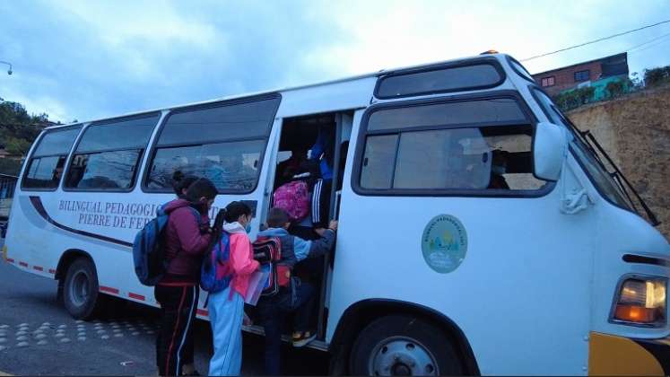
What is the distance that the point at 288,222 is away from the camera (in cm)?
432

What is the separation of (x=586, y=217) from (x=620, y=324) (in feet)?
2.18

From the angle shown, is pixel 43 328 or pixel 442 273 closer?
pixel 442 273

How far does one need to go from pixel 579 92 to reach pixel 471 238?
14372mm

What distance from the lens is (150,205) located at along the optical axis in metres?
5.61

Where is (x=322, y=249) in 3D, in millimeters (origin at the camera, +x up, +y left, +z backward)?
(-505, 103, -3857)

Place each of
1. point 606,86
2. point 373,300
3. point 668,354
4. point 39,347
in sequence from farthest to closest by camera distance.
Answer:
point 606,86 > point 39,347 > point 373,300 > point 668,354

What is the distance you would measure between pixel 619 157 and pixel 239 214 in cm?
1216

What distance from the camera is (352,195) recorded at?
12.9 feet

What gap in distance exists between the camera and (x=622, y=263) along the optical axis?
9.35 ft

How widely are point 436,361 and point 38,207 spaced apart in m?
6.76

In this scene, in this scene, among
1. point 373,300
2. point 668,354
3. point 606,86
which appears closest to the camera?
point 668,354

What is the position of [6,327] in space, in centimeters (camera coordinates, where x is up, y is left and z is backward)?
(-176, 416, -594)

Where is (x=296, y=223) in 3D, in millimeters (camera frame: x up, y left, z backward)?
(-343, 373, -4535)

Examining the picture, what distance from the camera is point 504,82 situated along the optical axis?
3.43m

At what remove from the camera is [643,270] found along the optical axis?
2848mm

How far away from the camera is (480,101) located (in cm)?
350

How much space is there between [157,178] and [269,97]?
1.90 m

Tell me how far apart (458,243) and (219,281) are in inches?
77.3

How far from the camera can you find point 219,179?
514 cm

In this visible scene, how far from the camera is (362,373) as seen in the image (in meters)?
3.58

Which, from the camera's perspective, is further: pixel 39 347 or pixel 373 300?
pixel 39 347

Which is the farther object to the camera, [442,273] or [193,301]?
[193,301]
